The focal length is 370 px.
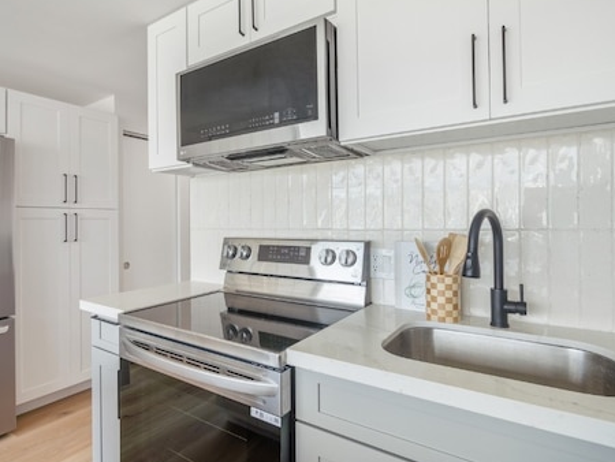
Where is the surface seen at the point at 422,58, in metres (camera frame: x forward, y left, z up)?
(1.11, -0.33, 0.51)

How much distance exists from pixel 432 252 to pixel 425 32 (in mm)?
723

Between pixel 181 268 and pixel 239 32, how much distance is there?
117 inches

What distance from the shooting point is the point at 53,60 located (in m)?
2.21

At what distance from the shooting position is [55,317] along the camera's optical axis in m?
2.38

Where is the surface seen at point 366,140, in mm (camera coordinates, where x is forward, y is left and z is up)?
(1226, -189, 300)

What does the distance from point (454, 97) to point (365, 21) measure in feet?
1.29

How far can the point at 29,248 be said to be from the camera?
2235 millimetres

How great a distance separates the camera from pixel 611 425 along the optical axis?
66 cm

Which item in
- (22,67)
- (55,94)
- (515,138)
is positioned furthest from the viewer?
(55,94)

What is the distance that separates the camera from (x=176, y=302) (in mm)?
1526

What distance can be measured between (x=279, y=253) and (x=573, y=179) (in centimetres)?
107

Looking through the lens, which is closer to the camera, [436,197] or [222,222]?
[436,197]

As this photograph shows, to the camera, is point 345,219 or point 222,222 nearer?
point 345,219

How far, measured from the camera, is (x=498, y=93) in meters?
1.02

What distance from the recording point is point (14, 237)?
2.10 m

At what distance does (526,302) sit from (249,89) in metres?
1.17

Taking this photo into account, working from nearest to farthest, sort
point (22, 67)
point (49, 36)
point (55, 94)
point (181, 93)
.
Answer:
point (181, 93) → point (49, 36) → point (22, 67) → point (55, 94)

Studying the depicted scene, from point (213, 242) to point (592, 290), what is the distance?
5.15 ft

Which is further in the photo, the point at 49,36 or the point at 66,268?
the point at 66,268

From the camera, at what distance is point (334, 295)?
150cm

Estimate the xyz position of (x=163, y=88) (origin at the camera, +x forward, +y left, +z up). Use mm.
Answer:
(1698, 700, 690)

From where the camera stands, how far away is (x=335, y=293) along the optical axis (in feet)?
4.91
